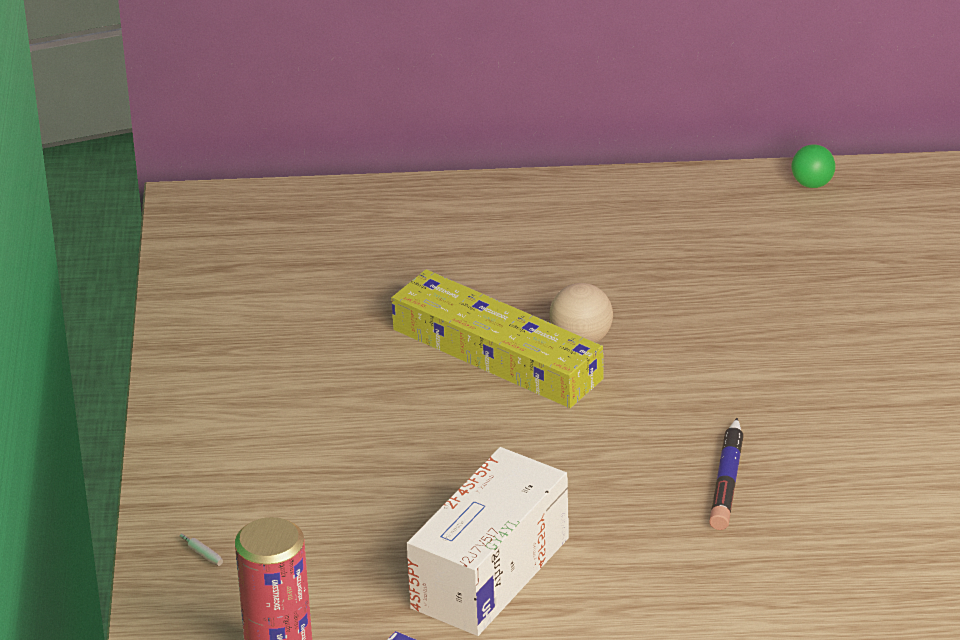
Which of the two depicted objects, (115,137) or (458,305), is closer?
(458,305)

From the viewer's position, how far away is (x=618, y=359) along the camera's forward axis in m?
3.292

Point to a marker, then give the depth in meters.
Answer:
(726,477), 3.139 meters

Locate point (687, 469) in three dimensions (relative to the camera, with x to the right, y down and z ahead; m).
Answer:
(0.172, 0.124, 3.173)

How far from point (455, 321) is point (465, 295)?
0.037 meters

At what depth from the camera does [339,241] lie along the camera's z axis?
3.439 meters

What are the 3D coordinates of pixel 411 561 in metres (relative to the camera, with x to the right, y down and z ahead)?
(-0.054, 0.191, 3.015)

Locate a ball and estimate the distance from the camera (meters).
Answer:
(813, 166), 3.452 meters

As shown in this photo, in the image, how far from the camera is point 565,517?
10.142 feet

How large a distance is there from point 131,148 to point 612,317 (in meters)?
1.744

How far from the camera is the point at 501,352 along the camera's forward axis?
3258 mm

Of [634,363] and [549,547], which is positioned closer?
[549,547]

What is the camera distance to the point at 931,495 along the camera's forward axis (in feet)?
10.293

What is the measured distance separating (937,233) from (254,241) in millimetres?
613

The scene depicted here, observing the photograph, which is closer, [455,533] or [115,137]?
[455,533]

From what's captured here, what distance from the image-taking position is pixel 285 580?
291.6cm

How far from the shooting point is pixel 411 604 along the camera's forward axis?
3.045m

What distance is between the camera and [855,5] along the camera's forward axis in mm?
3463

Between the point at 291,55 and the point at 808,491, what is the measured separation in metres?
0.675
